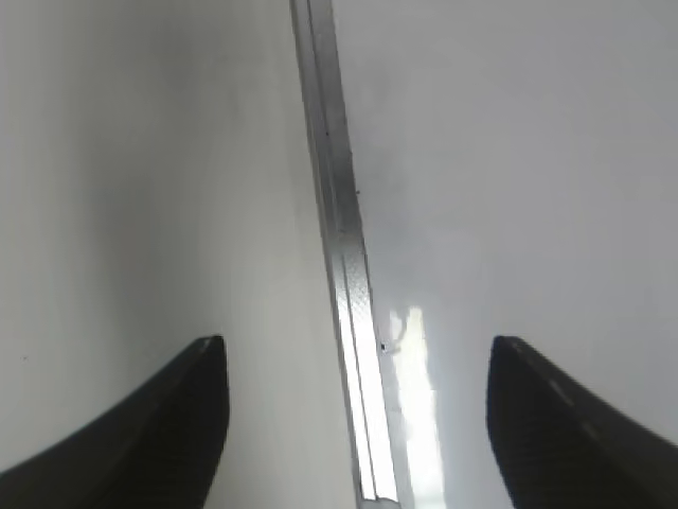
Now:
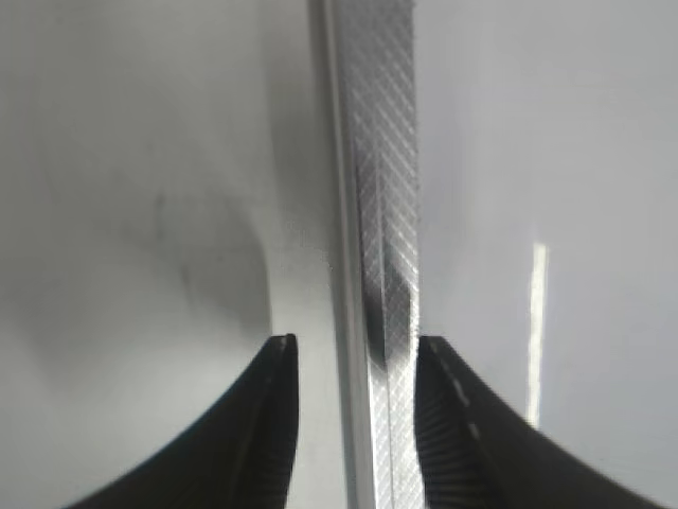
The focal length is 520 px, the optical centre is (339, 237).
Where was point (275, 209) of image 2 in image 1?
[274, 63]
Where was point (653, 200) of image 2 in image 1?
[520, 58]
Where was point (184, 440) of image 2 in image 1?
on the gripper
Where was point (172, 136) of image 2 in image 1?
[222, 25]
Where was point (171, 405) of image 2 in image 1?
[221, 173]
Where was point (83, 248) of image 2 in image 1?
[181, 81]
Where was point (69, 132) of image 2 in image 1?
[177, 24]
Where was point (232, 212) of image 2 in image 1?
[251, 65]
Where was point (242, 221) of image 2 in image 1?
[256, 69]
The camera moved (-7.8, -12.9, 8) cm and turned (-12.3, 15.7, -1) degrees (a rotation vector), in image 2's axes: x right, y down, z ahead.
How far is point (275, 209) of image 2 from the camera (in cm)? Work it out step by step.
Same point in image 1: (274, 63)
Lens distortion: small
With the camera's turn undone = (274, 63) rotated by (12.3, -15.7, 1) degrees = (108, -97)
Parallax in y = -97 - 209 = -306 px
Pixels from centre = -97 - 237 = -334 px
Depth = (focal length × move down - pixels from centre × move ahead) / parallax = (520 × (-12.9) - (-334) × 8) / (-306) = (-6708 - (-2672)) / (-306) = -4036 / (-306) = 13.2 cm
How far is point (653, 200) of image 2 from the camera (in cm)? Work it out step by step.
Same point in image 1: (520, 58)
Lens distortion: small
With the camera's turn undone = (520, 58) rotated by (12.3, -15.7, 1) degrees = (385, -62)
Parallax in x = 385 - 653 = -268 px
Pixels from centre = 385 - 339 = 46 px
Depth = (focal length × move right - pixels from centre × move ahead) / parallax = (520 × (-7.8) - 46 × 8) / (-268) = (-4056 - 368) / (-268) = -4424 / (-268) = 16.5 cm
